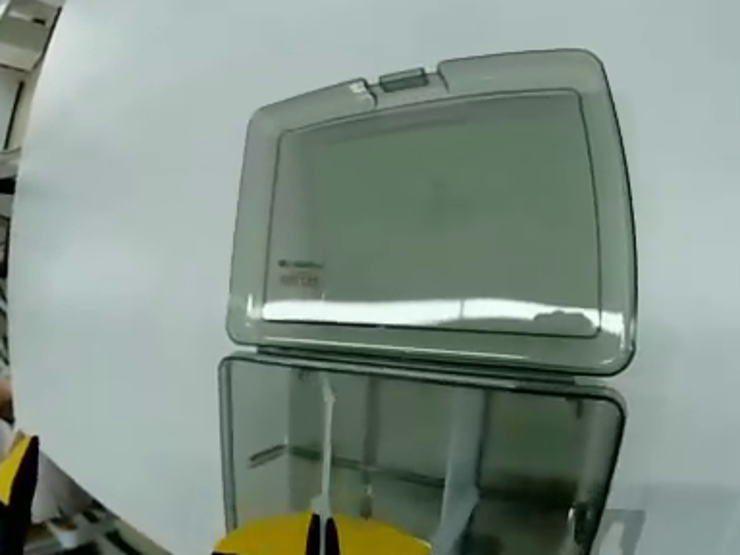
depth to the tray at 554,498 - 0.143 m
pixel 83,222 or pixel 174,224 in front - pixel 174,224
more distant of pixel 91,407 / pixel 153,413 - pixel 91,407
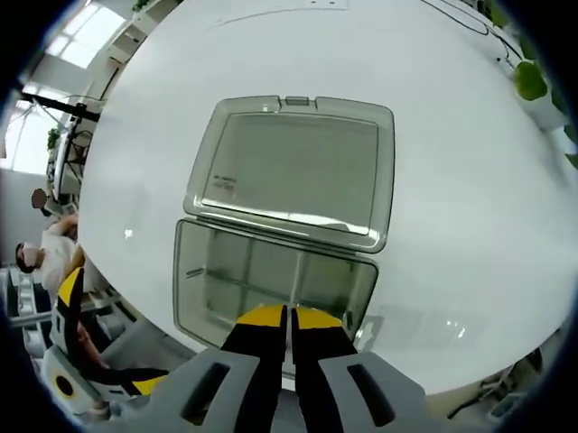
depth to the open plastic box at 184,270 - 0.156 m
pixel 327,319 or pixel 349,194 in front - pixel 327,319
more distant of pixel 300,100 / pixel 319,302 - pixel 319,302
